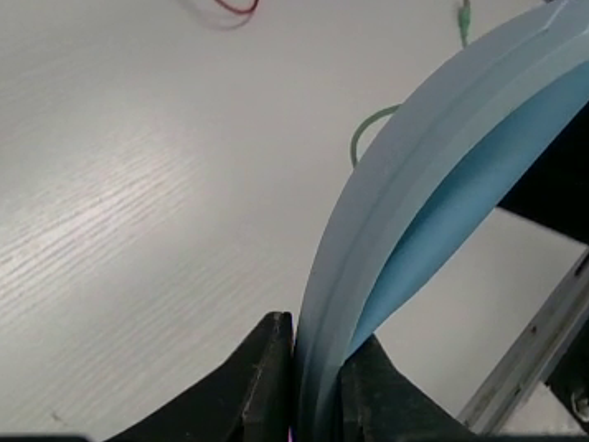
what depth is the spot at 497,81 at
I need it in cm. Depth: 10.9 cm.
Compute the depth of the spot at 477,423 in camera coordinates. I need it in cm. That's 48.1 cm.
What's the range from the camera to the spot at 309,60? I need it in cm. Around 55.4 cm.
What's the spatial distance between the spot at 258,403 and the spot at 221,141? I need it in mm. I'd say 408 mm.
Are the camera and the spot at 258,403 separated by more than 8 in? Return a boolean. false
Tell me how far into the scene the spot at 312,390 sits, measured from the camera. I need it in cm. 11.4 cm, roughly.
